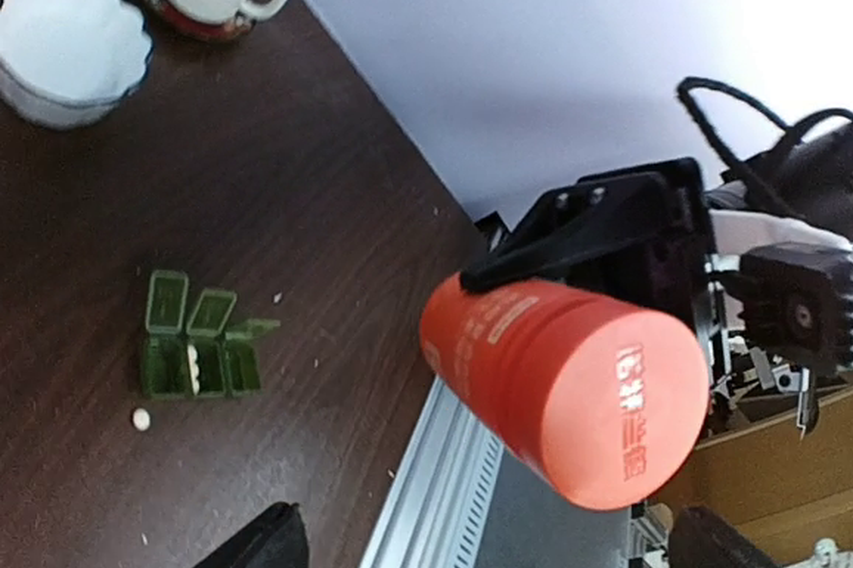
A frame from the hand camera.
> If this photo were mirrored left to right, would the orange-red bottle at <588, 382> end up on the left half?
yes
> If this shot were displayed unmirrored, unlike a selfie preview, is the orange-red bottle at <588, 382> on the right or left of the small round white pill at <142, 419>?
right
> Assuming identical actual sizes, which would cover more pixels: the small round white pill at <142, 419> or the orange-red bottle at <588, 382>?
the orange-red bottle
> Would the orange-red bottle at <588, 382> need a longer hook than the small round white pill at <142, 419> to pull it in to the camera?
no
